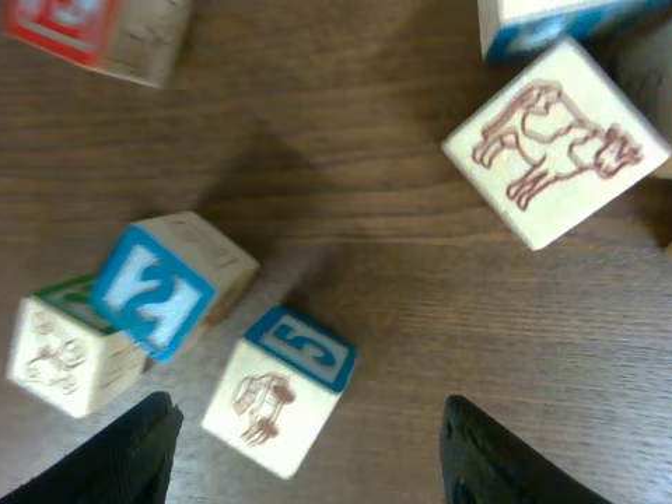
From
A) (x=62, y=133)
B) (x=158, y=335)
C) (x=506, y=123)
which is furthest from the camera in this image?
(x=62, y=133)

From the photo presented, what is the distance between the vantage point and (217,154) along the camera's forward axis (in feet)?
0.463

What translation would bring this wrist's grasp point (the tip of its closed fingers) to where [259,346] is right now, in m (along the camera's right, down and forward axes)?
(-0.014, -0.010, 0.024)

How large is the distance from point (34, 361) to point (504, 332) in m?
0.143

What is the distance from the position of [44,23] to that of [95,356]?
0.092 meters

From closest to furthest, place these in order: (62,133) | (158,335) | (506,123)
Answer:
(506,123) < (158,335) < (62,133)

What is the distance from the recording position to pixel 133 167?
14.8cm

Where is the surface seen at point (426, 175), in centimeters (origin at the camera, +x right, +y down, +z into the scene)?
(2.5, -2.1, 13.0)

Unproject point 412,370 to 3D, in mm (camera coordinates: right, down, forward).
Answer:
(23, 36, 141)

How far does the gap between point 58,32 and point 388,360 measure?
0.129 meters

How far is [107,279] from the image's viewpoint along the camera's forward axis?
0.399ft

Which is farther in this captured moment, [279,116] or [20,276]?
[20,276]

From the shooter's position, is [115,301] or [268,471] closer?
[115,301]

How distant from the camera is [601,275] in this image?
0.126 m

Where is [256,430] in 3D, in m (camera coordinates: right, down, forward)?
(-0.022, 0.048, 0.122)

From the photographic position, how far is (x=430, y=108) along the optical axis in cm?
12.6

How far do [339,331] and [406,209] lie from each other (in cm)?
4.3

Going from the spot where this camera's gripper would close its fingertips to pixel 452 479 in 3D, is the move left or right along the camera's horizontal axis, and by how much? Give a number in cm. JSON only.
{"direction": "right", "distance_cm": 2.9}

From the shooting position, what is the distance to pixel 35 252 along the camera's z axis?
164 mm

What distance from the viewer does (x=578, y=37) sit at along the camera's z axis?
0.107 m

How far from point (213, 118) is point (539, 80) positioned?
9.2 cm

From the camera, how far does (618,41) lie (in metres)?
0.111

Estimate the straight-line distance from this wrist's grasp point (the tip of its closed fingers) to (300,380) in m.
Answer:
0.022

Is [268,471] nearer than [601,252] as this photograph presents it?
No

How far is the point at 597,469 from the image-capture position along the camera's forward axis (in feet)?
0.444

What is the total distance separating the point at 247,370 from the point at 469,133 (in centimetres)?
7.9

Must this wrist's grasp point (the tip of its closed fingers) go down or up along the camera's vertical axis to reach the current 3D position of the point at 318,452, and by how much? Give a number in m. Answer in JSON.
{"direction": "down", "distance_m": 0.034}
